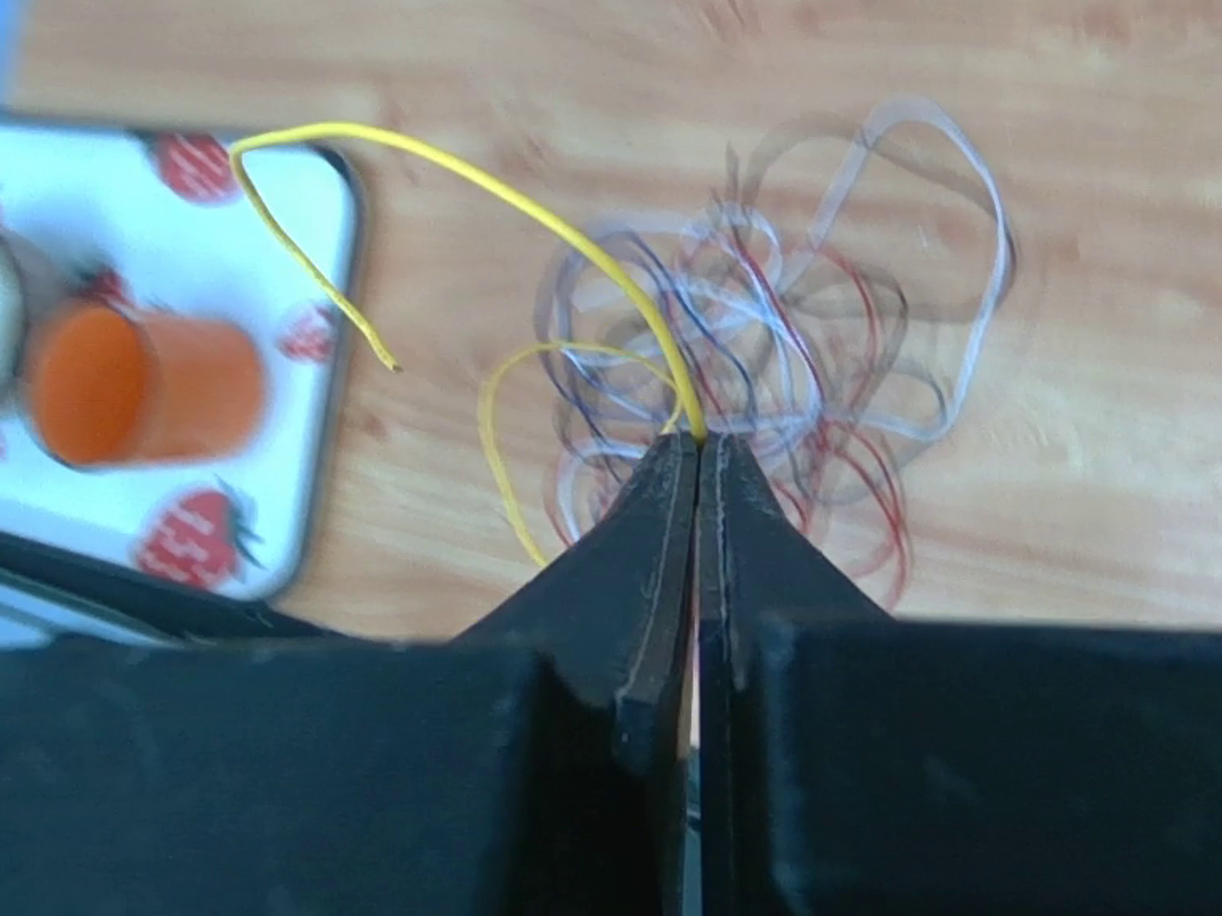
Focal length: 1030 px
The physical width of the orange cup at [158, 411] comes out to 0.076 metres.
The distance from the camera to the orange cup at [158, 411] is 0.515 metres.
